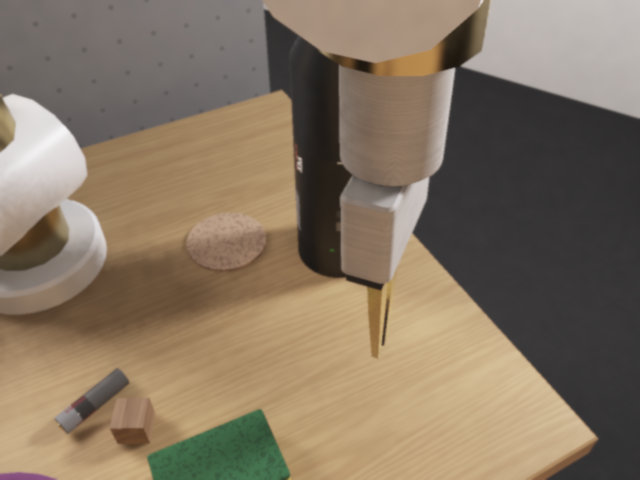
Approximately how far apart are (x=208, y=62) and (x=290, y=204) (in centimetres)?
30.3

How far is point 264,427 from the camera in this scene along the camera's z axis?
49.1cm

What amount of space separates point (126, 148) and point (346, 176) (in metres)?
0.384

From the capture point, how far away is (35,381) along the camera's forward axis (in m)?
0.564

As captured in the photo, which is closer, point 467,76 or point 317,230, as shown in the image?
point 317,230

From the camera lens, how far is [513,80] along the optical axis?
2.473 meters

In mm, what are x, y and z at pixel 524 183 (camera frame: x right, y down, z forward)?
(677, -187, 2036)

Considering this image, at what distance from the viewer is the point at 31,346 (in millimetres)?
590

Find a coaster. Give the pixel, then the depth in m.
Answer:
[226,242], 0.680 m

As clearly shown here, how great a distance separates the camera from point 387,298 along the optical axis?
45.2cm

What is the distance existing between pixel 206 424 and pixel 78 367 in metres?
0.139

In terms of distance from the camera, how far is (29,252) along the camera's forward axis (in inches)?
23.64

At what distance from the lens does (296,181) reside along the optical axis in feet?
1.944

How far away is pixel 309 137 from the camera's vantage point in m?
0.531

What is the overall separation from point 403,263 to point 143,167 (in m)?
0.355

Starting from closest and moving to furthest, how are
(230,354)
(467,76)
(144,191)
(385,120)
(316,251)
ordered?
(385,120) < (230,354) < (316,251) < (144,191) < (467,76)

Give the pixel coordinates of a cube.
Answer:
[132, 421]

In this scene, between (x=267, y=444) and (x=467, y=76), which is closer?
(x=267, y=444)

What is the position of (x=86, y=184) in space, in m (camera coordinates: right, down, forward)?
(-0.287, -0.068, 0.757)
